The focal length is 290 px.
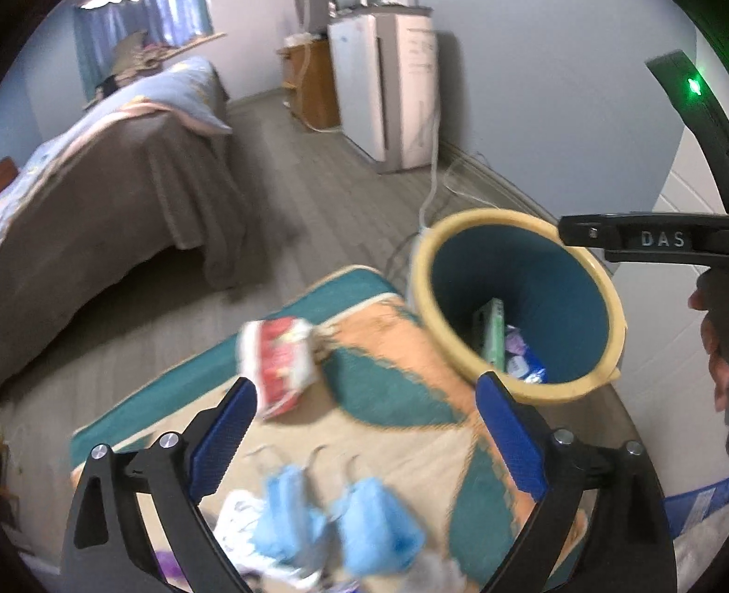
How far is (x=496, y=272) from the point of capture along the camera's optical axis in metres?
0.40

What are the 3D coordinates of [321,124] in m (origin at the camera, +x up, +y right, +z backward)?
(0.899, -0.225, -1.300)

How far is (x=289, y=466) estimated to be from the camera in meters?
0.21

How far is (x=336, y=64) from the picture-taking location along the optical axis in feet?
2.70

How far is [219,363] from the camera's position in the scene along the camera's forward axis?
264 mm

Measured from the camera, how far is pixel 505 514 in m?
0.16

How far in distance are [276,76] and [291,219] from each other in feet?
8.28

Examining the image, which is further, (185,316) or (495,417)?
(185,316)

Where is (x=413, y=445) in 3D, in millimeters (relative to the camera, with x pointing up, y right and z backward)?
(-121, 40, -209)

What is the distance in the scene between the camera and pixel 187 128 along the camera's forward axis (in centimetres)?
46.6

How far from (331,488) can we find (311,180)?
3.163 feet

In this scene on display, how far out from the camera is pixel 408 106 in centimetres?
76.3

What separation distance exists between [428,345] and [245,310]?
1.589 ft

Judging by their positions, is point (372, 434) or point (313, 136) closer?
point (372, 434)

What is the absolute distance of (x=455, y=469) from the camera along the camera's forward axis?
0.626ft

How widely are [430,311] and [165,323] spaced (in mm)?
679

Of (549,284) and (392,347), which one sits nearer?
(392,347)

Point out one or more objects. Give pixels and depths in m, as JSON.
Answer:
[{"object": "green box", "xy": [496, 333], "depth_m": 0.398}, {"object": "bin", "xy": [461, 235], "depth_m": 0.339}, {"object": "patterned rug", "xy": [391, 393], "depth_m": 0.240}]
